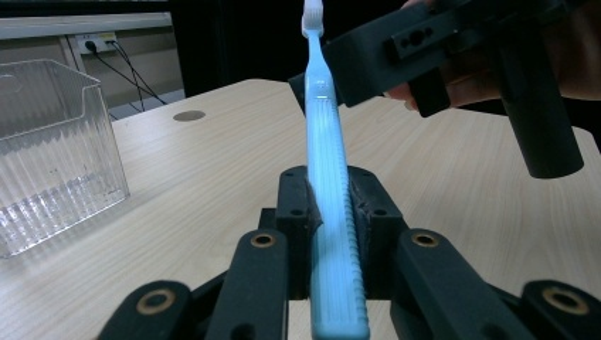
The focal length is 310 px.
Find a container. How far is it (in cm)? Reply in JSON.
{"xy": [63, 182], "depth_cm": 23.2}
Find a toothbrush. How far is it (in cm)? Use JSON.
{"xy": [339, 309], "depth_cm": 6.5}
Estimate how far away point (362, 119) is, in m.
0.463
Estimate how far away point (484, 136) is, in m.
0.406
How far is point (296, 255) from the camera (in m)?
0.075
